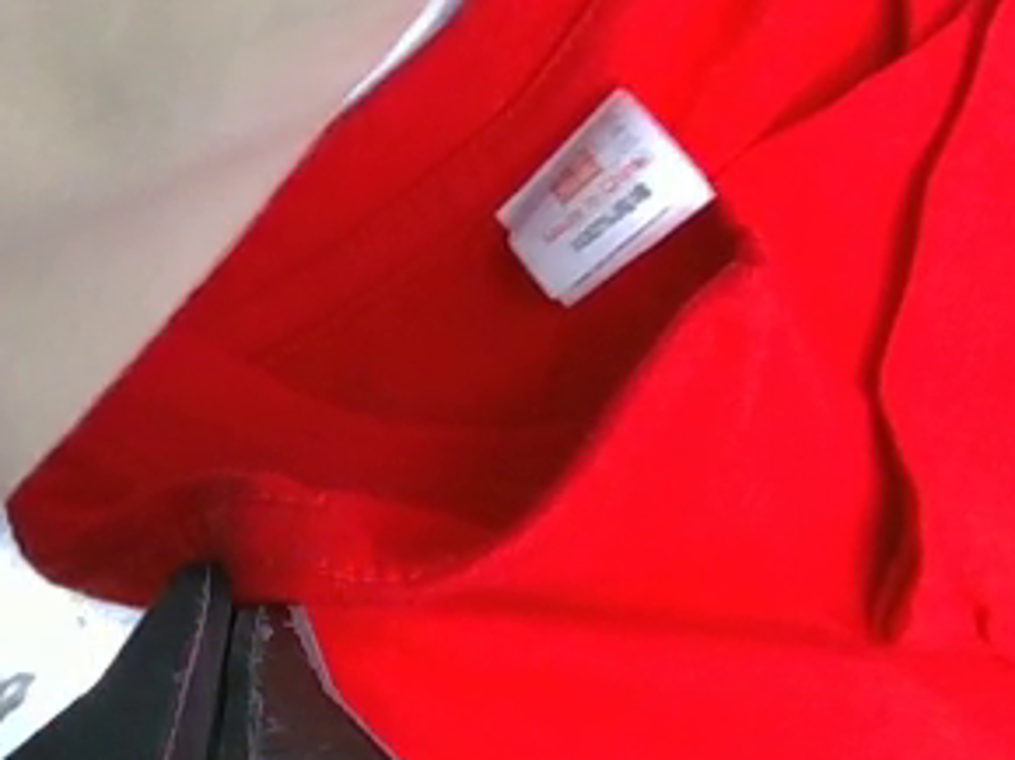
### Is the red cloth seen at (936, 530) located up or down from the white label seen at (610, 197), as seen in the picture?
Down

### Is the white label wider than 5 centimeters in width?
No

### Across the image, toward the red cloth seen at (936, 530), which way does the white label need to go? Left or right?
Right

